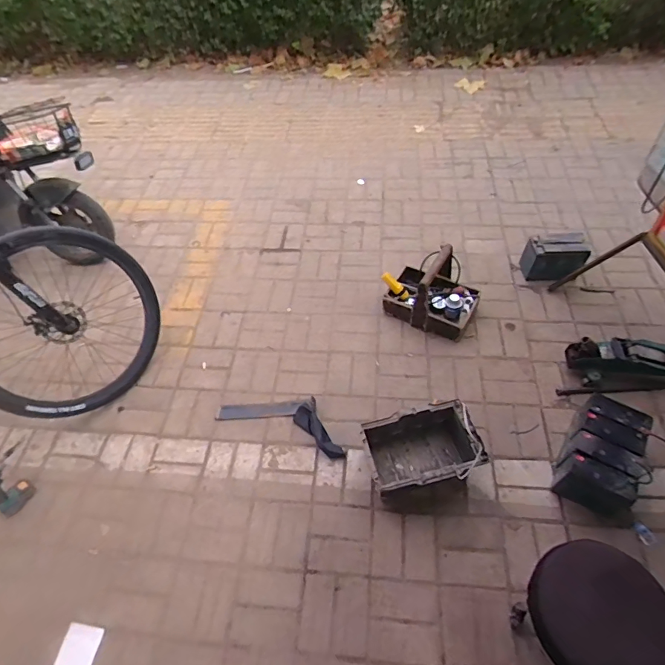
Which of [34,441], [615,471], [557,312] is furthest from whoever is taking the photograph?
[557,312]

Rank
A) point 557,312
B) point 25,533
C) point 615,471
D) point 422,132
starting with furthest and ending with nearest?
point 422,132
point 557,312
point 25,533
point 615,471

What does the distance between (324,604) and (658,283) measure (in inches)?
68.97

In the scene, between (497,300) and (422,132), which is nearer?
(497,300)

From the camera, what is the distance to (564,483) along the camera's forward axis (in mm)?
1302

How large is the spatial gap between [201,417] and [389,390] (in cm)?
70.2

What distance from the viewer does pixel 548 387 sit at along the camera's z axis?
155.2 cm

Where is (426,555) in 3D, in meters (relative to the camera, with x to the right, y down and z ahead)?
(0.280, 0.666, 1.296)

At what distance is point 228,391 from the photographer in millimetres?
1656

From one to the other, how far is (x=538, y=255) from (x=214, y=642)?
1723 millimetres

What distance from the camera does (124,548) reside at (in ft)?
4.423

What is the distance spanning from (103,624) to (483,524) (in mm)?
1142

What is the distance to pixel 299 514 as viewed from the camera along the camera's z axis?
1388 millimetres

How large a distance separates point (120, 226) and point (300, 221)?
0.960 m

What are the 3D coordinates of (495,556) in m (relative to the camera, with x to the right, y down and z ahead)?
(0.479, 0.658, 1.277)

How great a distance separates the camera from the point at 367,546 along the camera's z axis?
132.1 centimetres

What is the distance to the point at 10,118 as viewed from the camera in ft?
5.570

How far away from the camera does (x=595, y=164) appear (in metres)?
2.207

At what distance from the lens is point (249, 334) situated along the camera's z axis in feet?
5.953

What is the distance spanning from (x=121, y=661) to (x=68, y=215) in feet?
5.660

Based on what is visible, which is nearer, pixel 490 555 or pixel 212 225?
pixel 490 555

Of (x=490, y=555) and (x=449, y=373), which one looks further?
(x=449, y=373)

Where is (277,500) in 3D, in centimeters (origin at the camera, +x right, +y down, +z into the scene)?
(-17.9, 54.8, 142.1)
